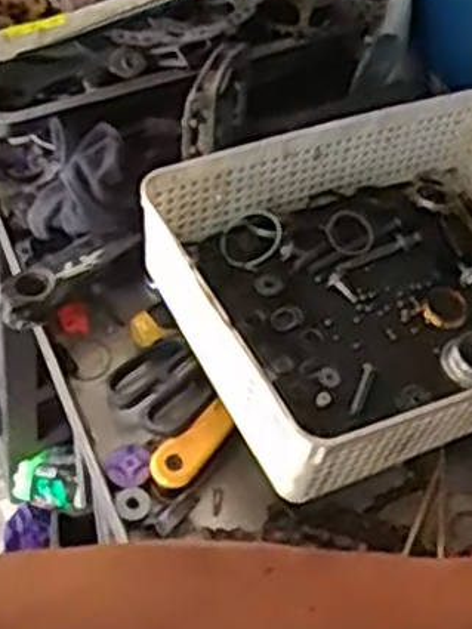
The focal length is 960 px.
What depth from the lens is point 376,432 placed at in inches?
22.62

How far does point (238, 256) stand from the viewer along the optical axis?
72.8 cm

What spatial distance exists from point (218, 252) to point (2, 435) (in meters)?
0.793

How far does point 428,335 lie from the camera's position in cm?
71.4

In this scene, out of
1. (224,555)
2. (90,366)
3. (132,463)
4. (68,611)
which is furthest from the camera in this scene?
(90,366)

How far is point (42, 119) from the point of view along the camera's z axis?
0.760m

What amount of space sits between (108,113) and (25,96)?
68 mm

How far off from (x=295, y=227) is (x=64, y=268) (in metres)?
0.180

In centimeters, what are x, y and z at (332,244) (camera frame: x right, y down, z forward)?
(7.4, -5.4, 74.2)

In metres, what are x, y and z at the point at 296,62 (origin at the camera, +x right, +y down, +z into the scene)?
(0.055, -0.229, 0.859)

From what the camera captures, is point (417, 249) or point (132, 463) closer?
point (132, 463)

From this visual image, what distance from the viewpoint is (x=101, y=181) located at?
72.0 centimetres

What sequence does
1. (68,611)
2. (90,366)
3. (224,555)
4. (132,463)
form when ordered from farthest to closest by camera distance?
(90,366)
(132,463)
(224,555)
(68,611)

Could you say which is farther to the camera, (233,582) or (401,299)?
(401,299)

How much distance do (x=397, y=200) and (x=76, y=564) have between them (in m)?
0.533

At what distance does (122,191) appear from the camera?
0.723m

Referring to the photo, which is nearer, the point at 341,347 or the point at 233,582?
the point at 233,582

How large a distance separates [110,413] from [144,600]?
0.395m

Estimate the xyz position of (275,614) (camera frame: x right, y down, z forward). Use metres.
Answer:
(0.014, 0.103, 0.347)

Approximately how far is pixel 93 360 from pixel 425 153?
0.322m

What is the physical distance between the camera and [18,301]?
71.3 centimetres

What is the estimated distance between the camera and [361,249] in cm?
74.5

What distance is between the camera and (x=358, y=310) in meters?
0.720
